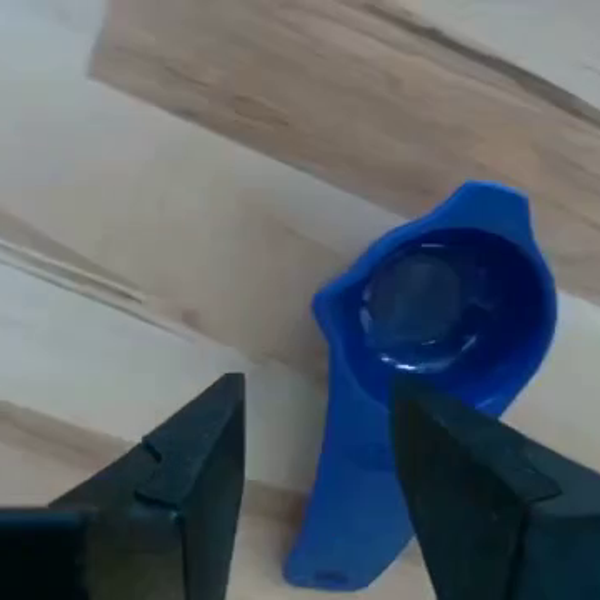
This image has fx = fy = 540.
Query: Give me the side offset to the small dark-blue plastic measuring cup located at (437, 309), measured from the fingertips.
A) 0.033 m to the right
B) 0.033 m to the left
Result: A
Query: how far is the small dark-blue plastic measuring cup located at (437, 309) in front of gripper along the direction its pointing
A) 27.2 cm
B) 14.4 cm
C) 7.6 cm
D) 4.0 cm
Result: D
